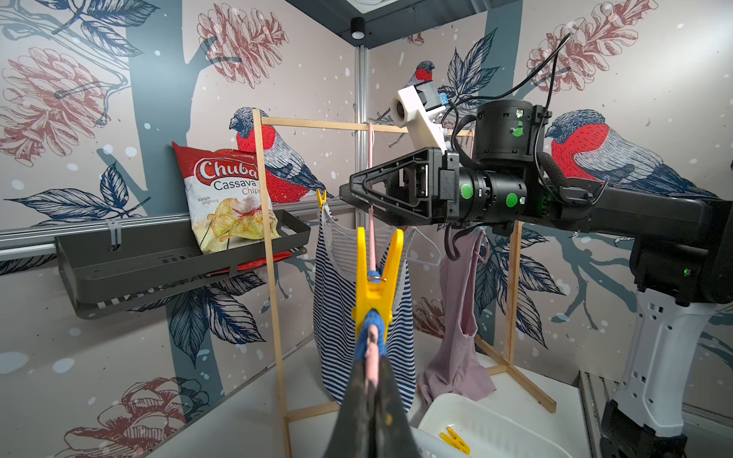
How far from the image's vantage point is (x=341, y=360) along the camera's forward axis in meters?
0.626

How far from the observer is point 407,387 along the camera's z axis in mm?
535

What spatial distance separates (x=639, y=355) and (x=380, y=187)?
47.0 centimetres

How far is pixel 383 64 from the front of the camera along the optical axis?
35.95 inches

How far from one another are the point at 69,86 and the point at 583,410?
1.169 m

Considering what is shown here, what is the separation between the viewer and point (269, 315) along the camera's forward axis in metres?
0.782

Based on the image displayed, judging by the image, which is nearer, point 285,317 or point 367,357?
point 367,357

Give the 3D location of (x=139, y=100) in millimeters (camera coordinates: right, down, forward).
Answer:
(-421, -216, 479)

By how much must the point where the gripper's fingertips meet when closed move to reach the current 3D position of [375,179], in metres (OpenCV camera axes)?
(0.010, -0.089, 0.149)

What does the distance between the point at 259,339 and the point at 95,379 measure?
344mm

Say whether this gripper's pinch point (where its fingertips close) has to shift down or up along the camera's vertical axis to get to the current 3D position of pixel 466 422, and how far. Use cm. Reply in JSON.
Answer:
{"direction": "down", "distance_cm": 33.9}

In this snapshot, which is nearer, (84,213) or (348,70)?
(84,213)

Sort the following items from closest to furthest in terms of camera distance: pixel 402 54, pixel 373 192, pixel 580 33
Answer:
pixel 373 192 < pixel 580 33 < pixel 402 54

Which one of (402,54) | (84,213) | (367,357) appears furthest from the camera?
(402,54)

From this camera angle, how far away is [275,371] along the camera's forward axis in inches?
27.88

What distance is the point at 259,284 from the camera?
75.0 cm

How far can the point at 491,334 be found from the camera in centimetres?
83.7

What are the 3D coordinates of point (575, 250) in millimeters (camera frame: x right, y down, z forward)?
(560, 66, 685)

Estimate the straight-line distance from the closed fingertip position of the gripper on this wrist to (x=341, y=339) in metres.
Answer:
0.564

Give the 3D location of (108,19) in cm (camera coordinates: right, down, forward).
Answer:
(-43.2, -32.4, 43.4)

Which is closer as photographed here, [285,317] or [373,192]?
[373,192]

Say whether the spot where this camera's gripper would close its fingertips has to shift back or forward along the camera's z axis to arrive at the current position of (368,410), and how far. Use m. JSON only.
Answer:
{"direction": "back", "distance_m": 0.023}

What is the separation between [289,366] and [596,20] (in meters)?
1.126

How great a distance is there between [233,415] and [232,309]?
8.87 inches

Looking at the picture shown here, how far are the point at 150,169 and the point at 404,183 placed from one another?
51.3 centimetres

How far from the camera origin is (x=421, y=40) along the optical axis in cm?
83.0

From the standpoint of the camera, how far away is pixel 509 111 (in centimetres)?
26.8
